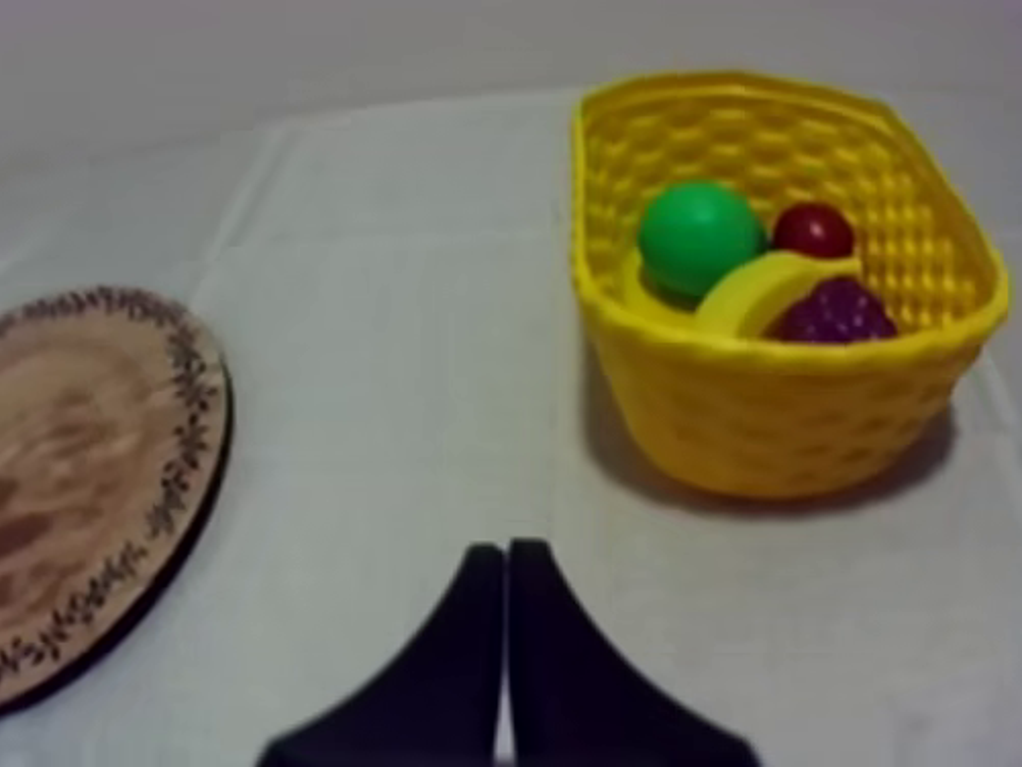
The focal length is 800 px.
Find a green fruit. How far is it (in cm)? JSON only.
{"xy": [702, 235], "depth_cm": 38.5}
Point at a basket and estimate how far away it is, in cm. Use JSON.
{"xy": [768, 419], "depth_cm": 27.7}
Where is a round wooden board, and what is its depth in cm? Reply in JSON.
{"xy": [31, 470], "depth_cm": 37.2}
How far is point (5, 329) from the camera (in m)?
0.456
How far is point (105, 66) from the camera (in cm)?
59.3
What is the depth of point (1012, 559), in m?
0.297
